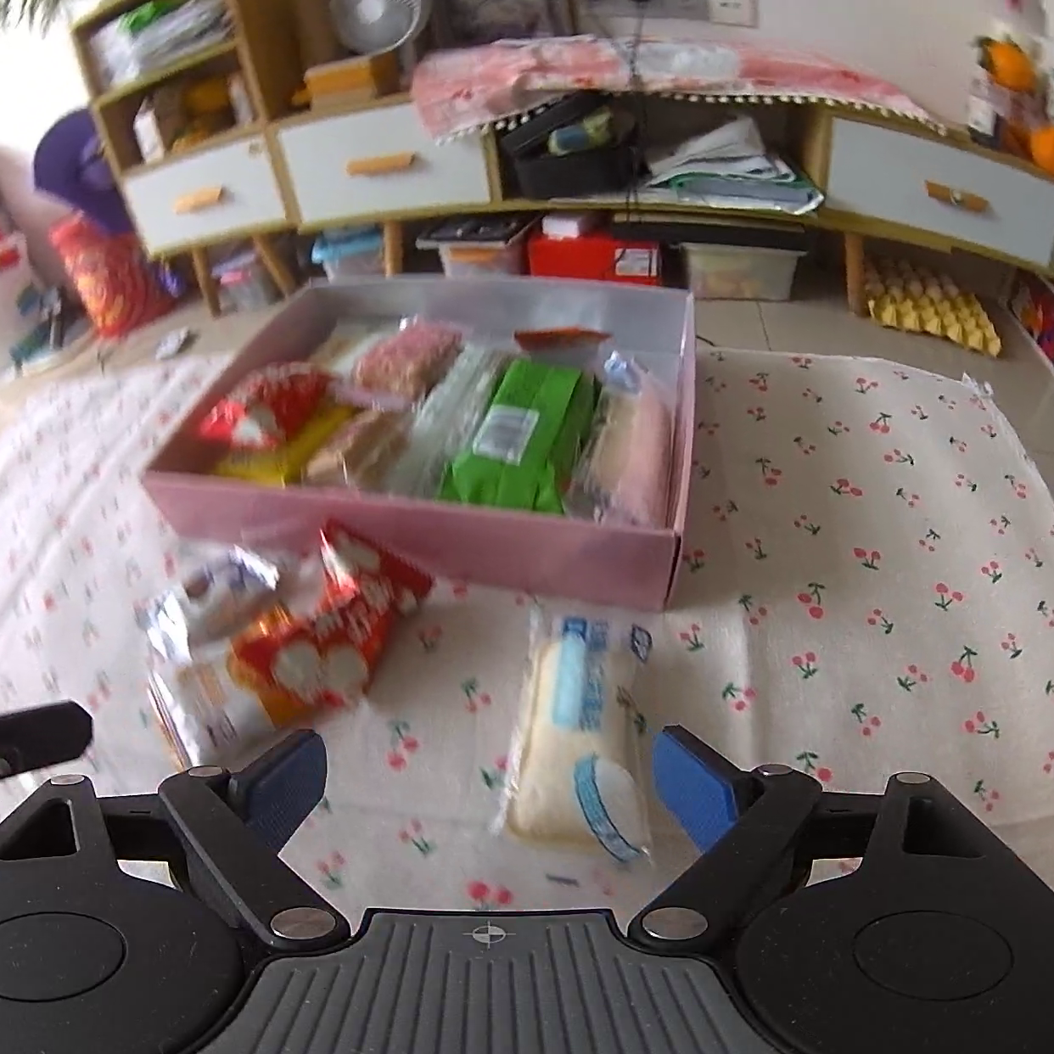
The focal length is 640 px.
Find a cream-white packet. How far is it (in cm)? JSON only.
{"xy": [578, 738], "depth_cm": 19.6}
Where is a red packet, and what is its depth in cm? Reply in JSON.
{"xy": [353, 628], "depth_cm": 23.5}
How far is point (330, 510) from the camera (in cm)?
25.1
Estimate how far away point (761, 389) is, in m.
0.331
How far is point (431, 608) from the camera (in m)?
0.264
